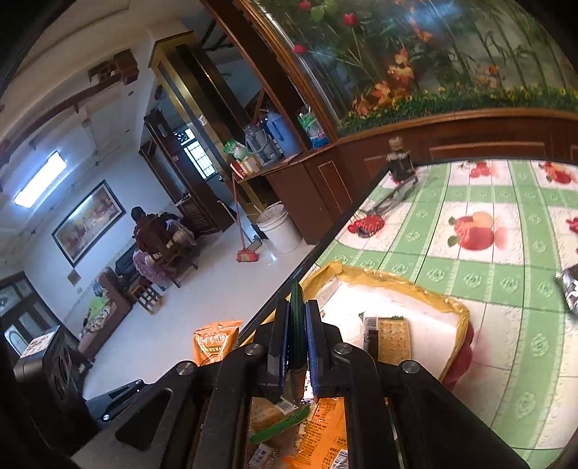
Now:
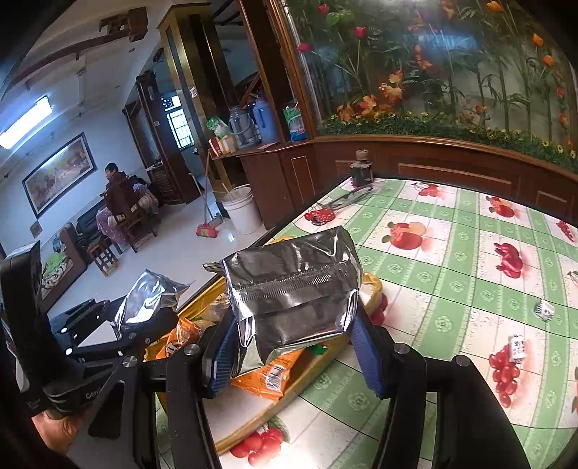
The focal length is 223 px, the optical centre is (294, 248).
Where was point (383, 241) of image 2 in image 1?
[450, 244]
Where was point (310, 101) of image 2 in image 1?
[322, 103]
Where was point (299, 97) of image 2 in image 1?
[310, 101]
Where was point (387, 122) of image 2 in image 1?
[407, 106]
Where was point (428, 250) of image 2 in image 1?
[504, 246]
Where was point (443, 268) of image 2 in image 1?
[526, 267]
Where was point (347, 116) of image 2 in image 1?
[364, 110]
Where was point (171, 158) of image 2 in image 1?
[197, 190]
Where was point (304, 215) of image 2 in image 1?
[348, 228]
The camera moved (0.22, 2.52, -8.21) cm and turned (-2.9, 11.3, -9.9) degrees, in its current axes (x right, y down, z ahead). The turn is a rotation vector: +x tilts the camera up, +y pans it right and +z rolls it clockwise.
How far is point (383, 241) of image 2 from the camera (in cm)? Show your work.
Same point in image 1: (450, 244)
Lens distortion: too large to triangulate
Estimated depth ≈ 36.3 cm
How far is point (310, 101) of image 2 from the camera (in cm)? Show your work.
Same point in image 1: (322, 103)
Lens distortion: too large to triangulate
Estimated depth ≈ 118.2 cm
